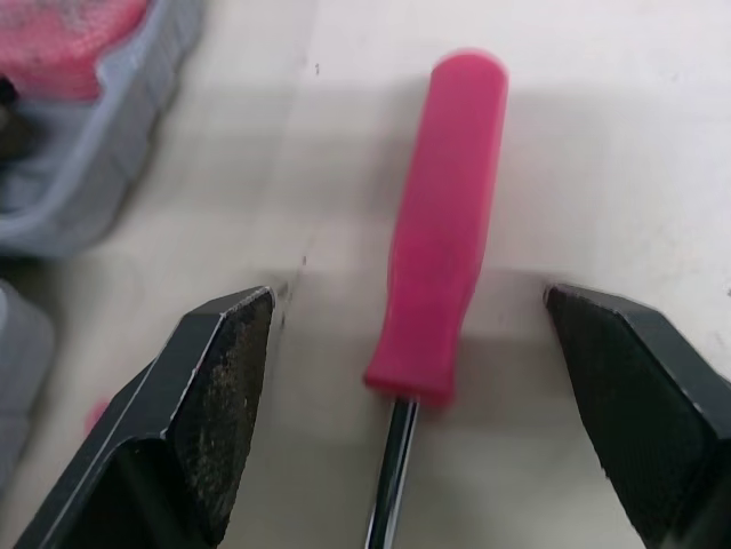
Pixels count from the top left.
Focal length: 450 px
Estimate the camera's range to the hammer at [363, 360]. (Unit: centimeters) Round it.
I can't find the hammer in this picture.

Check whether the distance from the camera to pixel [651, 243] exceeds 24 cm. Answer yes or no.
no

Depth reading at pixel [514, 516] in centimeters? Round it.
8 cm

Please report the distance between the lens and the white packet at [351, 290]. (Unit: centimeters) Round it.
I can't answer that: there isn't a white packet in the photo.

